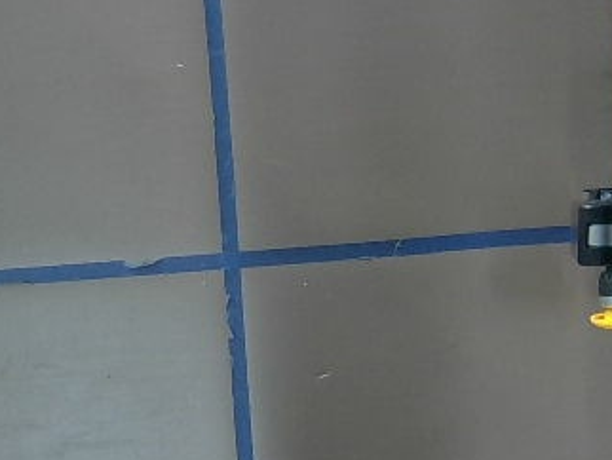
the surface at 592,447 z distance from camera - 54.1 centimetres.
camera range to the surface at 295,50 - 52.7 centimetres.
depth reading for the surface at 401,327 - 53.2 centimetres.
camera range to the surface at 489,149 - 53.5 centimetres.
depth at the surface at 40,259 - 51.7 centimetres.
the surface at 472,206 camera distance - 53.5 centimetres.
